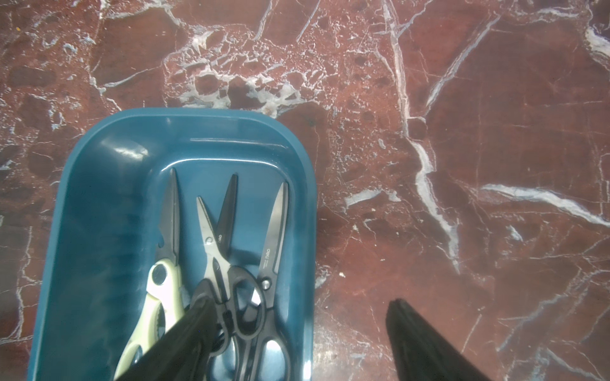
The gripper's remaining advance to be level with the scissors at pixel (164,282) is 0.060 metres.
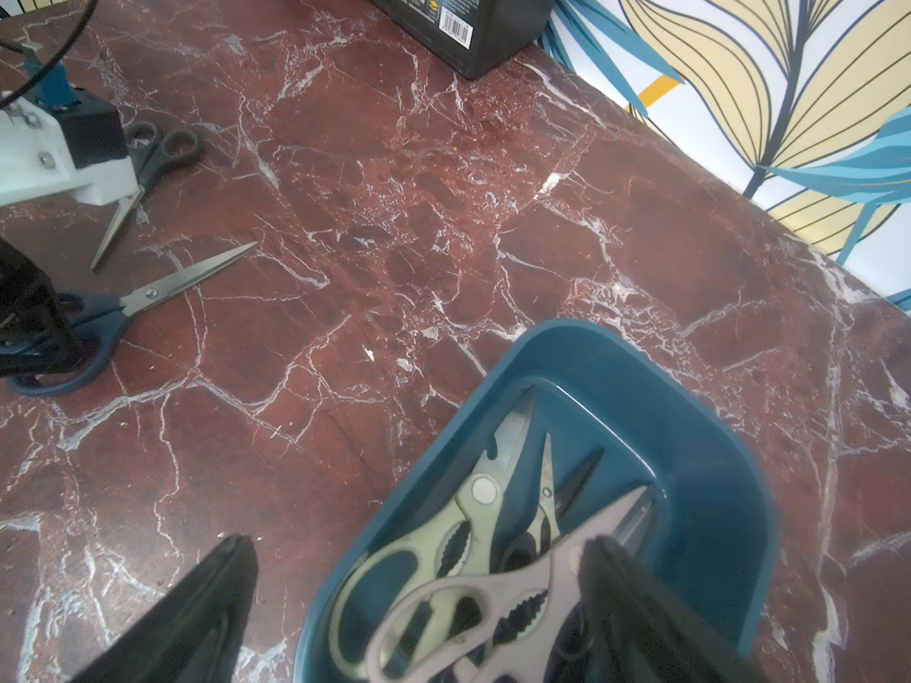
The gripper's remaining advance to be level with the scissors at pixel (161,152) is 0.281 metres.
